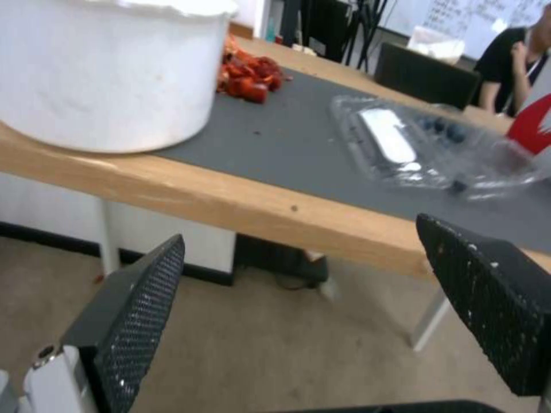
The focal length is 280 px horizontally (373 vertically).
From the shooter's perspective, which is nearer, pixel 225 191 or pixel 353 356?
pixel 225 191

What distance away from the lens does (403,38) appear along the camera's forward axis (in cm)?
265.6

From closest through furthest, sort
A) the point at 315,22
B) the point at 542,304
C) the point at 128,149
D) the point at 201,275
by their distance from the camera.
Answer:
the point at 542,304
the point at 128,149
the point at 201,275
the point at 315,22

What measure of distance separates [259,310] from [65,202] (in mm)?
791

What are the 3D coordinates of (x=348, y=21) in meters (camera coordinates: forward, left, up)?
(2.347, -0.629, 1.201)

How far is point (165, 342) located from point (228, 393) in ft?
0.829

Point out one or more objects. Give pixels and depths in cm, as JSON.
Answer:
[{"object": "large white bowl", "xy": [109, 69], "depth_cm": 18.1}]

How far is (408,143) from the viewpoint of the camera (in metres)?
0.336

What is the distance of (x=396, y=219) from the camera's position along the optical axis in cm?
26.0

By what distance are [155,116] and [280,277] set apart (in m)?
1.094

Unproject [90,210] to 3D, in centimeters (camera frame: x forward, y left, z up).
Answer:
(103.6, 68.6, -0.1)

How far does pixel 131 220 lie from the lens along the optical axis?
1055 mm

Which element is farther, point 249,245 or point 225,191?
point 249,245

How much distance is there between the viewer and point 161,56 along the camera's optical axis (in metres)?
0.195

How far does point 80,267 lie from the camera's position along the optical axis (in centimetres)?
108.1

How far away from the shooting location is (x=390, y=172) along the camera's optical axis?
0.324 m

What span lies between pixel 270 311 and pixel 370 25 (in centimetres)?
162.3

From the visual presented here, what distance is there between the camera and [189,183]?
0.223 m
